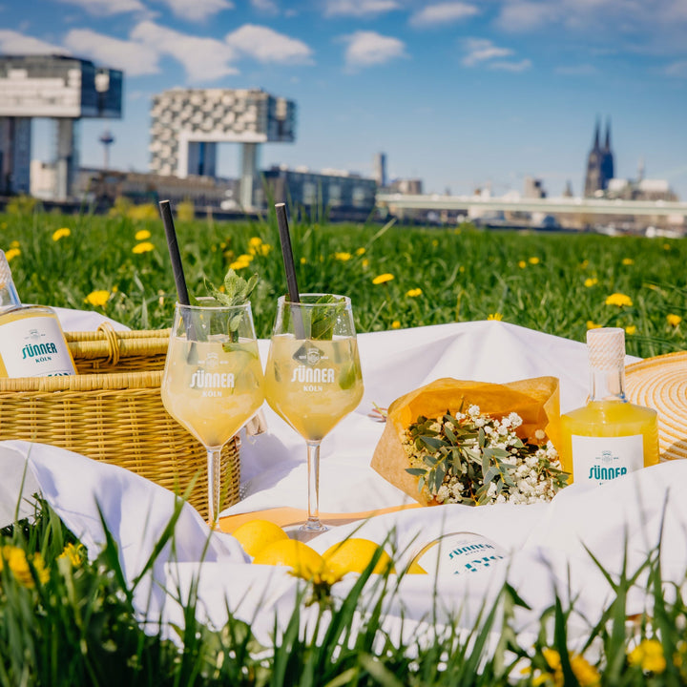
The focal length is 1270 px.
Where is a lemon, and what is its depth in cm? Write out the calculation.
Pixel: (356, 556)
Endpoints: (322, 554), (390, 558)
Apparent size = sqrt((390 - 322)**2 + (558 - 554)**2) = 68 px
Physical size ~ 5.8 cm
Depth = focal length * physical size / apparent size = 1270 * 5.8 / 68 = 108.3 cm
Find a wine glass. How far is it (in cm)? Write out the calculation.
Pixel: (313, 376)
Endpoints: (311, 534), (315, 294)
Apparent size = sqrt((315 - 311)**2 + (534 - 294)**2) = 240 px
Physical size ~ 22.6 cm
Depth = focal length * physical size / apparent size = 1270 * 22.6 / 240 = 119.6 cm
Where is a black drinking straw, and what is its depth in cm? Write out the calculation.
Pixel: (177, 265)
Endpoints: (164, 200), (193, 351)
Apparent size = sqrt((193 - 164)**2 + (351 - 200)**2) = 154 px
Physical size ~ 15.2 cm
Depth = focal length * physical size / apparent size = 1270 * 15.2 / 154 = 125.4 cm
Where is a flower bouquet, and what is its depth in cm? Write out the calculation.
Pixel: (474, 442)
Endpoints: (375, 449), (558, 436)
Apparent size = sqrt((558 - 375)**2 + (449 - 436)**2) = 183 px
Physical size ~ 19.2 cm
Depth = focal length * physical size / apparent size = 1270 * 19.2 / 183 = 133.2 cm
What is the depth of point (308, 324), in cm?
119.1
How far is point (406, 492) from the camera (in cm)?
134.2
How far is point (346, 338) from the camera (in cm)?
120.2
